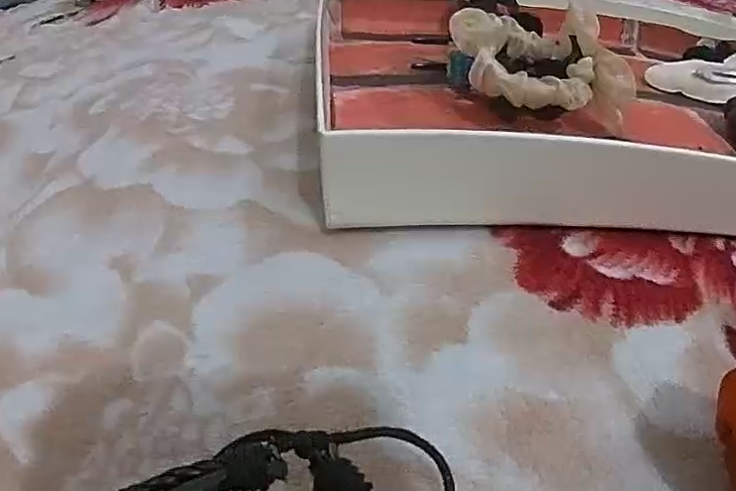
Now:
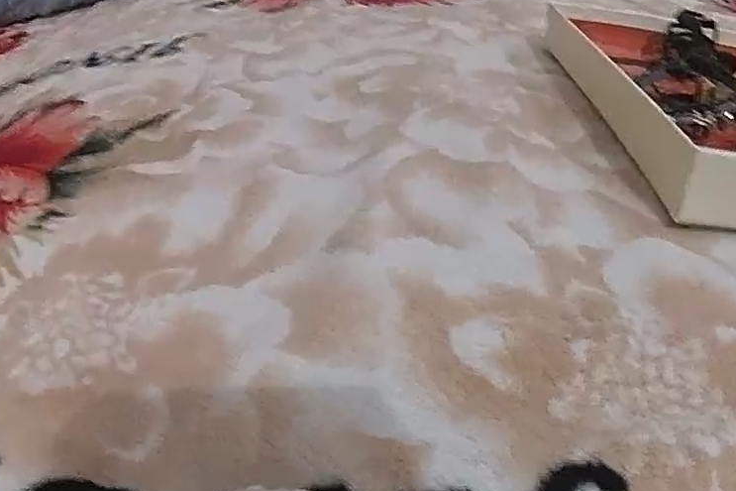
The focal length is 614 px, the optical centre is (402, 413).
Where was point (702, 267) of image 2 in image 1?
[340, 285]
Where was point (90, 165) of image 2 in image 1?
out of view
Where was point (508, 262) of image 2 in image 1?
[90, 308]
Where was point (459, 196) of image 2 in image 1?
[89, 231]
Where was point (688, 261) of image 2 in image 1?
[325, 278]
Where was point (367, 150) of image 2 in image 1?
[40, 186]
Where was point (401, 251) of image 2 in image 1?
out of view
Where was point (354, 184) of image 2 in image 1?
[8, 230]
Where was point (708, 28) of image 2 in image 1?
out of view
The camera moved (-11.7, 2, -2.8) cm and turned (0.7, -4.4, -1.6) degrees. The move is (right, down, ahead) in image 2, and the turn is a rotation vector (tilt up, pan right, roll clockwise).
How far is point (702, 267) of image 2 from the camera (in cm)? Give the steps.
Match in image 1: (340, 285)
Lens distortion: too large to triangulate
Depth by eye ≈ 20.9 cm
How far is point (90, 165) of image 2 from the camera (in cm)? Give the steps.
Match in image 1: out of view, so can't triangulate
Depth by eye ≈ 26.9 cm
